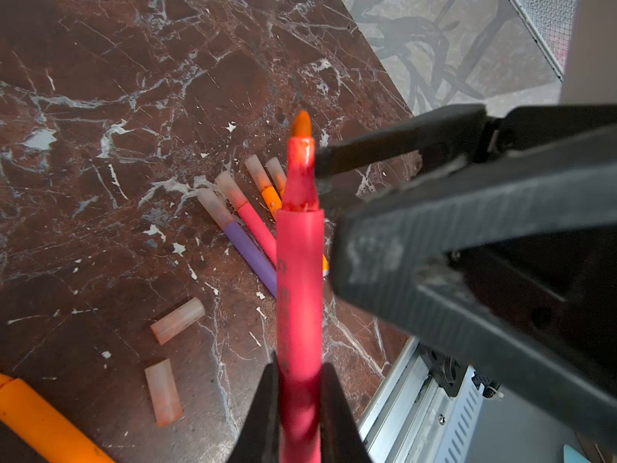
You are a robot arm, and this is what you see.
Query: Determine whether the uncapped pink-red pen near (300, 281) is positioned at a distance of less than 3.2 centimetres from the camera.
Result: No
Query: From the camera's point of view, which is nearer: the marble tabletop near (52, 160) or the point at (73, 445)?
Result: The point at (73, 445)
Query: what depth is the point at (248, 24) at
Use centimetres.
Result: About 36.1 centimetres
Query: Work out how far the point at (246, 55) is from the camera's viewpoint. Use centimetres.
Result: About 33.7 centimetres
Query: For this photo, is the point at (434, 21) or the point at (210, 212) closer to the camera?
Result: The point at (210, 212)
